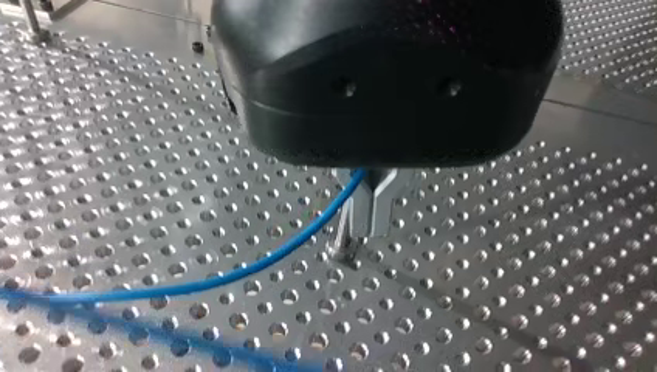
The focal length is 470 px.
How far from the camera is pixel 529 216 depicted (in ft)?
1.013

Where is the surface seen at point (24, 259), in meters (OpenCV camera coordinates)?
(-0.156, 0.032, 0.238)

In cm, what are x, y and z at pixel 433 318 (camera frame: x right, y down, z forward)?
(5.2, 6.3, 24.5)

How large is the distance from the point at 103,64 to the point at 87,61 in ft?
0.040

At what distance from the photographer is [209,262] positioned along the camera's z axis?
252mm

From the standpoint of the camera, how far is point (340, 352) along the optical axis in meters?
0.225

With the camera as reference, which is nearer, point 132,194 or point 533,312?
point 533,312

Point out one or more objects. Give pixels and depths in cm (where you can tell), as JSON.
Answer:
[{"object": "table", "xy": [502, 272], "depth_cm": 27.4}, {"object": "cable", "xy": [256, 268]}]

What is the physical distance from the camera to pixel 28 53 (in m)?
0.367

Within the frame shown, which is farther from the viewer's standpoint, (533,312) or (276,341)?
(533,312)

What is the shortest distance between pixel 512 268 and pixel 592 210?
9.1 cm

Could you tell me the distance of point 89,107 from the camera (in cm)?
32.9

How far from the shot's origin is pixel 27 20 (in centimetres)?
37.0

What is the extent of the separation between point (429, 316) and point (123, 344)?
150 millimetres

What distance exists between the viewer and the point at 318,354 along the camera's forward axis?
22.3cm

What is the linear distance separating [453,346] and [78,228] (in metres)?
0.206

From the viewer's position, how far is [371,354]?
227 millimetres

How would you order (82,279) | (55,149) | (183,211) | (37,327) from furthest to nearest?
(55,149), (183,211), (82,279), (37,327)
